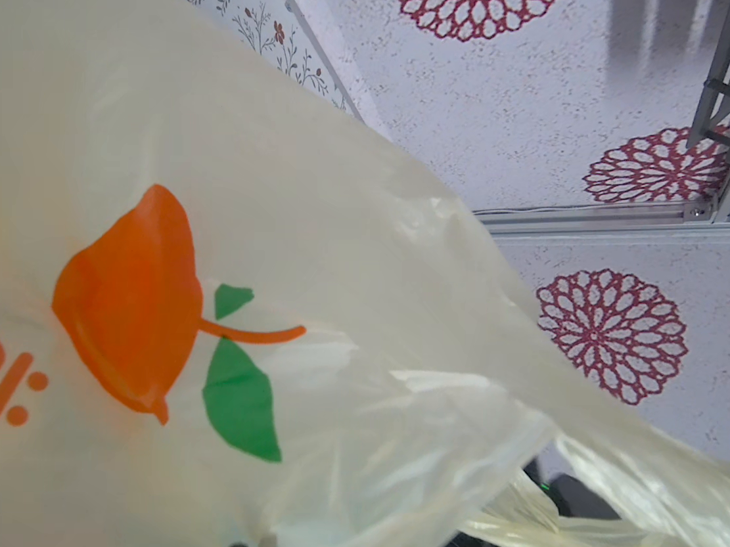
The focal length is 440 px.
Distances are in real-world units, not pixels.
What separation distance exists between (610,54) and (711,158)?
227 mm

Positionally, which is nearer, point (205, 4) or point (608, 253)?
point (205, 4)

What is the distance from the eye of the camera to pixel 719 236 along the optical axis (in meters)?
0.755

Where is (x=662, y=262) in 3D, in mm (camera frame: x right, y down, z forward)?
(434, -9, 781)

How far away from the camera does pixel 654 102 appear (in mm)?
609

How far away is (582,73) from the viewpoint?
0.584 meters

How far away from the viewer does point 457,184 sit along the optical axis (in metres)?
0.815

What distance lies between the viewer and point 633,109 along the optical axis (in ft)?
2.048

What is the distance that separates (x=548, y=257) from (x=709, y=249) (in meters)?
0.198

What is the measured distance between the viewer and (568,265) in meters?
0.829

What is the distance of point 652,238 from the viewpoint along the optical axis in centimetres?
79.3

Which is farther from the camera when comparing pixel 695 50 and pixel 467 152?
pixel 467 152

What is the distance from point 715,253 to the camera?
762 mm

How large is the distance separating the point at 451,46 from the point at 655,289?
474 millimetres

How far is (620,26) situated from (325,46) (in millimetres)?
293

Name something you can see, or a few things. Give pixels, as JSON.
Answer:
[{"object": "plastic bag", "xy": [89, 129]}]

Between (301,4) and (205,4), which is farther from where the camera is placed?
(301,4)

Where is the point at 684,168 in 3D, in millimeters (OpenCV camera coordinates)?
(409, -124, 703)
